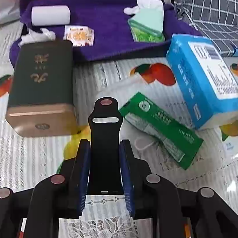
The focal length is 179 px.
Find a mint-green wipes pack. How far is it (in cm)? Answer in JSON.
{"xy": [146, 22], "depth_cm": 32.6}
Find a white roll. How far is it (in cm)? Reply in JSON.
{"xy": [49, 15], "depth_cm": 32.7}
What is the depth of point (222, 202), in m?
0.05
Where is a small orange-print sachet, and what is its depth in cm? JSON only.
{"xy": [78, 35], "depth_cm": 33.0}
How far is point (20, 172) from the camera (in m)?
0.20
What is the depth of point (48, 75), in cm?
20.3
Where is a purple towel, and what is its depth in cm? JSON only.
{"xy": [101, 25], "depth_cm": 36.5}
